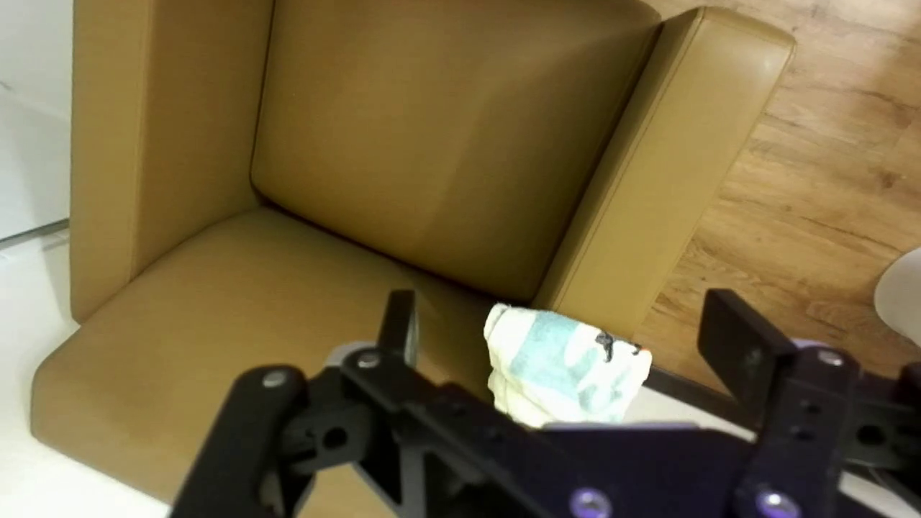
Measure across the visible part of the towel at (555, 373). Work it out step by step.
Physical span ~ 17.1 cm
Opposite edges: (488, 350), (630, 400)
Span in pixels = sqrt((630 - 488)**2 + (400 - 350)**2) = 151 px
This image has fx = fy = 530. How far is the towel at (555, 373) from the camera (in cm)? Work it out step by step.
Distance from the camera = focal length * physical span / span in pixels = 530 * 17.1 / 151 = 60.0 cm
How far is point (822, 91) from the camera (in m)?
1.065
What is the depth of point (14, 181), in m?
0.903
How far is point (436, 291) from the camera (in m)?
0.916
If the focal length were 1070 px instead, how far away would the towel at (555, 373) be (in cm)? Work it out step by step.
Distance from the camera = focal length * physical span / span in pixels = 1070 * 17.1 / 151 = 121.2 cm
